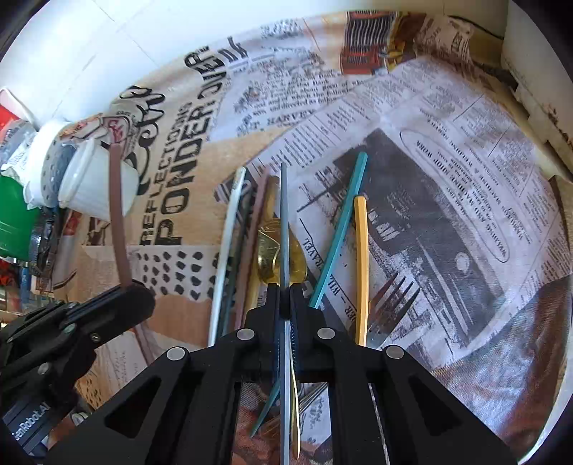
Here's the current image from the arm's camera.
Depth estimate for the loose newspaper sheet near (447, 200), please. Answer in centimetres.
I'd say 12.3 centimetres.

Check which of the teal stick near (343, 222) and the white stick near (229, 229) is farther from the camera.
The white stick.

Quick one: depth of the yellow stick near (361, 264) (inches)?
Somewhere near 5.0 inches.

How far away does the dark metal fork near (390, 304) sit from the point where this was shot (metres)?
0.121 metres, roughly.

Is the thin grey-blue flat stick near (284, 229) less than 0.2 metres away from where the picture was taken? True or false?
true

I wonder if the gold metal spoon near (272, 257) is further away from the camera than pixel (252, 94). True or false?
false

